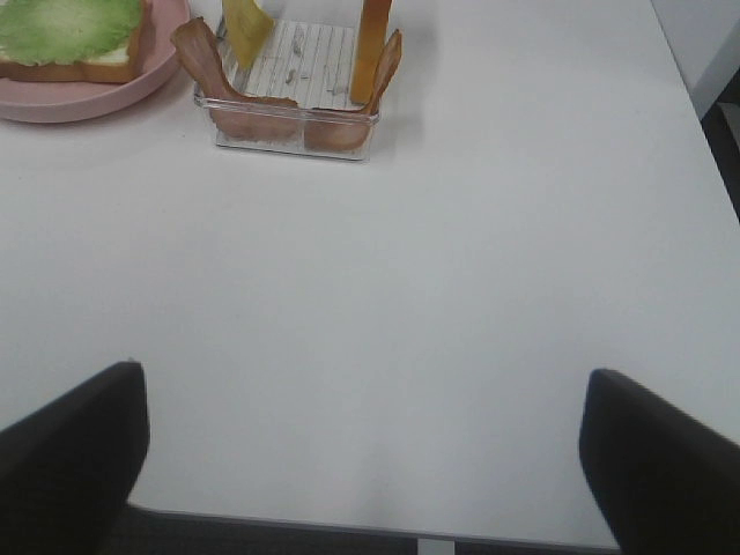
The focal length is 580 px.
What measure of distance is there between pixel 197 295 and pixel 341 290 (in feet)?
0.300

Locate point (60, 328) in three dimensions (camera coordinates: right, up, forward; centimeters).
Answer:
(-18.4, -4.3, 34.7)

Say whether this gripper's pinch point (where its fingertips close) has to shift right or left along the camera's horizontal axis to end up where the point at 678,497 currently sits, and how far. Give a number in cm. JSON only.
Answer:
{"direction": "right", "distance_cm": 4.7}

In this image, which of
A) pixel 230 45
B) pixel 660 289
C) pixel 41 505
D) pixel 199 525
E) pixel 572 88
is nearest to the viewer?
pixel 41 505

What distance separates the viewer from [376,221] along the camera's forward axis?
1.354 feet

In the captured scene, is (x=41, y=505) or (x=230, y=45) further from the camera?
(x=230, y=45)

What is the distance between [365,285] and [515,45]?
0.303 meters

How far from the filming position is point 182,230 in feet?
1.294

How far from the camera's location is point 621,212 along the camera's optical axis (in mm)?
436

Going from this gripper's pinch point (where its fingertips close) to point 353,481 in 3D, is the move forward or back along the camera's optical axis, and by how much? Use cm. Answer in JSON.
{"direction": "forward", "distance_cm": 19.0}

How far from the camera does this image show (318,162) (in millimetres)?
440

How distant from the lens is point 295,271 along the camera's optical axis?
1.257 ft

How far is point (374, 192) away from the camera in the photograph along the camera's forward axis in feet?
1.403

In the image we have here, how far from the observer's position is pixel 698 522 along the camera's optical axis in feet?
0.279

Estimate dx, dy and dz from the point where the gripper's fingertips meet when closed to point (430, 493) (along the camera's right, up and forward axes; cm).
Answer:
(3.2, -9.5, 19.0)

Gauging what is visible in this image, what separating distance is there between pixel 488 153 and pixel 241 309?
23.1cm

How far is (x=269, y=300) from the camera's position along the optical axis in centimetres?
36.9

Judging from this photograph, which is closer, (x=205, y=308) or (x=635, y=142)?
(x=205, y=308)

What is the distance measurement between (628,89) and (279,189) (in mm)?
327

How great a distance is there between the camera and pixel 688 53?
1.743 feet

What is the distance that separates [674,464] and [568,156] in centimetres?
40.6

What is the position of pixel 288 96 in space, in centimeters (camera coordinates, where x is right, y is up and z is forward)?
(-6.7, 13.1, 47.6)

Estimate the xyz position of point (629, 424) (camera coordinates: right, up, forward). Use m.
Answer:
(0.046, -0.030, 0.104)

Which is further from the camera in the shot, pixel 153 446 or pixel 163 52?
pixel 163 52

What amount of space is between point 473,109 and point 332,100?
0.390ft

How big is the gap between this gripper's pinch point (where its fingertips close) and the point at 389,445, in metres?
0.216

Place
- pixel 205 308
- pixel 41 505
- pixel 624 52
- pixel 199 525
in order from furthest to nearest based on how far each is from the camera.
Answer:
pixel 624 52
pixel 205 308
pixel 199 525
pixel 41 505
